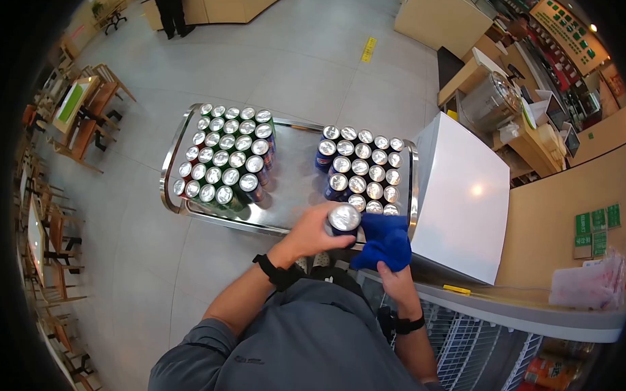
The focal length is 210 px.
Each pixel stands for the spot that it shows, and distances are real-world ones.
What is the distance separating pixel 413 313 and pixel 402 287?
7.0cm

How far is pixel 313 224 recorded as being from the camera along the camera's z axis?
0.384 metres

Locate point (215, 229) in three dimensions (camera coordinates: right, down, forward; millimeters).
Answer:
(-737, 249, 1444)

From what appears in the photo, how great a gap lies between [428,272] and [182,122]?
1.407 metres

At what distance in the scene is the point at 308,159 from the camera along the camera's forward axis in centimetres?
77.9

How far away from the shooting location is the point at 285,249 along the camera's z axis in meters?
0.379

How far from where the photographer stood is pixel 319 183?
0.759m

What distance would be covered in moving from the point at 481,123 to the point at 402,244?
1.806m

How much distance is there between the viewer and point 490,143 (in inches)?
53.55

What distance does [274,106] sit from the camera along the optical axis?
5.775 ft

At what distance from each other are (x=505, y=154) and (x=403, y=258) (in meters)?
2.170

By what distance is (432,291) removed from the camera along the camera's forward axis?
434 millimetres

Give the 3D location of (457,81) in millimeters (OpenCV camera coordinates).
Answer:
(1388, -1149, 1472)

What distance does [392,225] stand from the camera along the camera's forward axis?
13.42 inches

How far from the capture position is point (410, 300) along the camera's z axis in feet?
1.086

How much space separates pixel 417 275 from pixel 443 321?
1.470 feet

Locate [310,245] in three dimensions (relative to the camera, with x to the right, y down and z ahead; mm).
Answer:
(-5, 91, 378)
